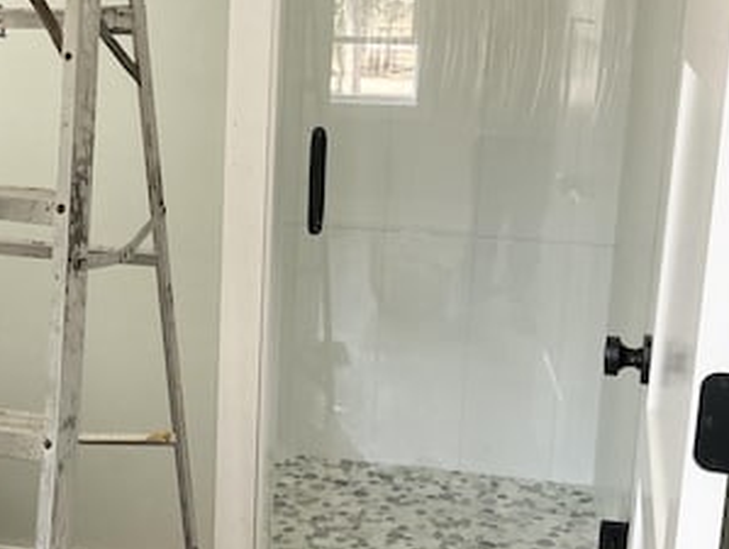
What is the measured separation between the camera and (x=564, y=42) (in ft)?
10.2

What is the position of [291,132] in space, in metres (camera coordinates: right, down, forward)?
(-0.19, -0.37, 3.19)

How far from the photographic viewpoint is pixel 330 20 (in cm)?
314

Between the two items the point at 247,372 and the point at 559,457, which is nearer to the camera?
the point at 247,372

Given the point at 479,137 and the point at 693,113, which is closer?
the point at 693,113

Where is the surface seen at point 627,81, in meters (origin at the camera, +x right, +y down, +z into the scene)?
(0.64, -0.48, 3.09)

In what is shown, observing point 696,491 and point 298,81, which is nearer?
point 696,491

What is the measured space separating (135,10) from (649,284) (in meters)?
0.94

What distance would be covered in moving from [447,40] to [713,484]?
7.57ft

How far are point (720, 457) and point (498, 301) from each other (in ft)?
7.75

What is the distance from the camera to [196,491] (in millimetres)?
2588

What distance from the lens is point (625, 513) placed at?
8.34 ft

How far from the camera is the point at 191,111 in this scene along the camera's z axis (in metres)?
2.47

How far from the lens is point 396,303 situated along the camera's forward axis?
333 cm

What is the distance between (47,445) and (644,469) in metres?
0.72

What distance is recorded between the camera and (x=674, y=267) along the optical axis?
131cm

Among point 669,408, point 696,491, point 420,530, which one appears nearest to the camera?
point 696,491

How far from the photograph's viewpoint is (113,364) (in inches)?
102

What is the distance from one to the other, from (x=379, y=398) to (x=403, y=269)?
371mm

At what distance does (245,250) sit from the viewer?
247cm

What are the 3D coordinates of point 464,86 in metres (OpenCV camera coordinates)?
(0.25, -0.48, 3.17)

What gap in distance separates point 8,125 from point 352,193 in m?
1.06

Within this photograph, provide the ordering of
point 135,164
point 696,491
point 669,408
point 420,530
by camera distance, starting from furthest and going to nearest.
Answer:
point 420,530, point 135,164, point 669,408, point 696,491
